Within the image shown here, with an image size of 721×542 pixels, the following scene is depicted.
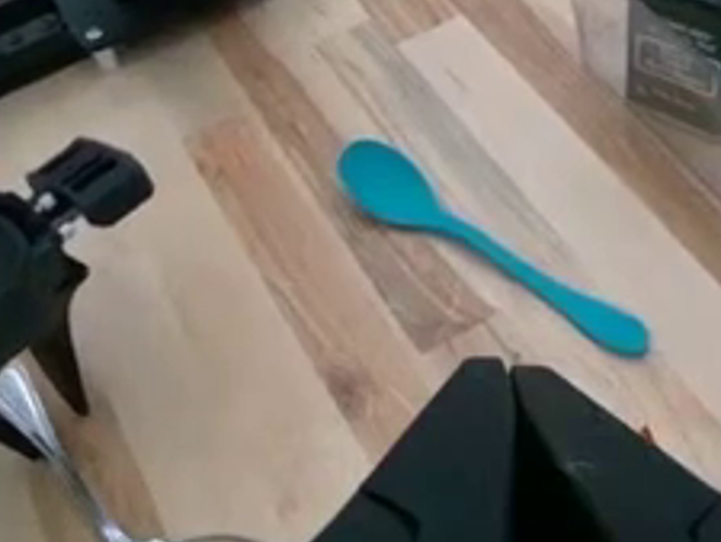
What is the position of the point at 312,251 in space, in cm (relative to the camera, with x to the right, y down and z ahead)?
(-2.3, -1.0, 51.3)

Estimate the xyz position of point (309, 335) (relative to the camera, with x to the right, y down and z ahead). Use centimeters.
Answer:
(-2.3, 2.9, 48.5)

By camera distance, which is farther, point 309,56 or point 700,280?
point 309,56

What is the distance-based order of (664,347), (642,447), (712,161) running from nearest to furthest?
(642,447)
(664,347)
(712,161)

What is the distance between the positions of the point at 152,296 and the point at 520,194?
0.187 m

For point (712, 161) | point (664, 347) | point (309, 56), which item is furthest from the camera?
point (309, 56)

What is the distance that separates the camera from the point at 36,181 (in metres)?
0.442

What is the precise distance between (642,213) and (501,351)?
10.1 centimetres

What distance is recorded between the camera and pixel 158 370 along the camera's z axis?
0.489 meters

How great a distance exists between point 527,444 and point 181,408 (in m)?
0.402

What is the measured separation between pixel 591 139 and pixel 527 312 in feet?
0.359

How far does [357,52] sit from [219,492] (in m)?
0.266

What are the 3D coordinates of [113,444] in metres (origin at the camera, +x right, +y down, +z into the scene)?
(-0.108, 0.076, 0.470)

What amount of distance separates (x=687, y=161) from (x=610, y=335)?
0.110m

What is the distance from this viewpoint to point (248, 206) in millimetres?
537

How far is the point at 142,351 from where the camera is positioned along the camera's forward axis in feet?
1.627

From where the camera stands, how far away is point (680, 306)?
1.510 feet

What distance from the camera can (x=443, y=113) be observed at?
55.2 centimetres

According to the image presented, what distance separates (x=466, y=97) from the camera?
0.556 meters

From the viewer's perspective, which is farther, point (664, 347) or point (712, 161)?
point (712, 161)

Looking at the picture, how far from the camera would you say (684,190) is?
496 mm

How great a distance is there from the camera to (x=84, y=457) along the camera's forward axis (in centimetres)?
46.8

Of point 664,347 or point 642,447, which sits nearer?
point 642,447
